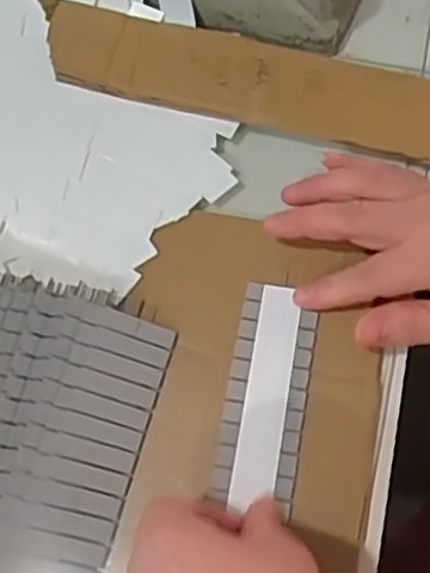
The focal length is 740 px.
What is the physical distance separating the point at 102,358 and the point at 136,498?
69mm

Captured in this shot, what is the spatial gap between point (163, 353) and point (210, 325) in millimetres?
29

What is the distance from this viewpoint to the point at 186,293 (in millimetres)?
401

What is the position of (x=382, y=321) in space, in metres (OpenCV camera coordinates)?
(0.081, 0.017, 0.351)

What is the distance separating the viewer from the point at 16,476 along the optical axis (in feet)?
1.15

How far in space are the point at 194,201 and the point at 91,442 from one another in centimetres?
14.1

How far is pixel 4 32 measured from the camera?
18.30 inches

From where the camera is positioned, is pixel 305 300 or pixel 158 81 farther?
pixel 158 81

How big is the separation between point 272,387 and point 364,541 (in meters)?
0.08

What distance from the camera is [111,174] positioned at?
1.403 ft

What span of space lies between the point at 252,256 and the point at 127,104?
12.1 cm

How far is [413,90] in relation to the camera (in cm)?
41.1

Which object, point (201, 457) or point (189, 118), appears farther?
point (189, 118)

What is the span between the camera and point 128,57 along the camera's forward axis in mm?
440

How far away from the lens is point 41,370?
36.5cm

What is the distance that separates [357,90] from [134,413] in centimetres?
21.9

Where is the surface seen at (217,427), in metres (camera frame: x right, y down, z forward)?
(0.002, 0.069, 0.369)

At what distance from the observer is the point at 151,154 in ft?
1.41

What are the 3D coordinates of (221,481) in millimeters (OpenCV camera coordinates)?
(4, 93, 359)

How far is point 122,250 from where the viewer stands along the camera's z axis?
0.41 m

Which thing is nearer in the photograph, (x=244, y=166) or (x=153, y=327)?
(x=153, y=327)
